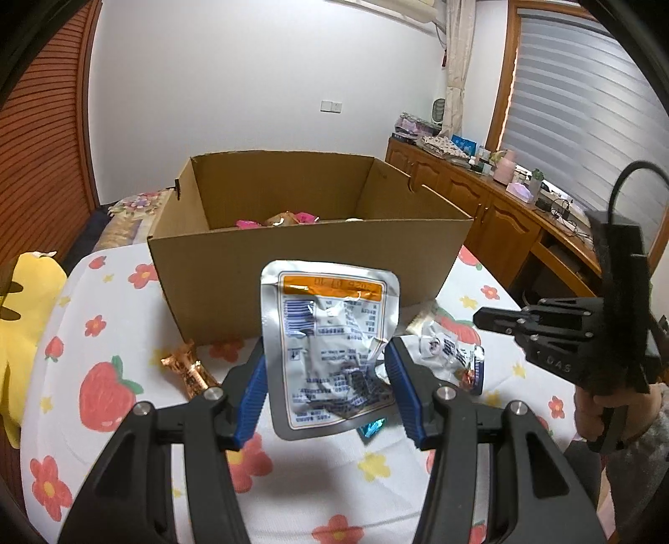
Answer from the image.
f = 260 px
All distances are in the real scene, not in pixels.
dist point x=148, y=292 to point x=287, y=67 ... 191 centimeters
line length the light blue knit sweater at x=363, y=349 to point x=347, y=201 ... Not in view
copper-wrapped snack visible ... Yep
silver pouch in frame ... Yep
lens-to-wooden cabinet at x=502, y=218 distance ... 117 centimeters
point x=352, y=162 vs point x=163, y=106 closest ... Point x=352, y=162
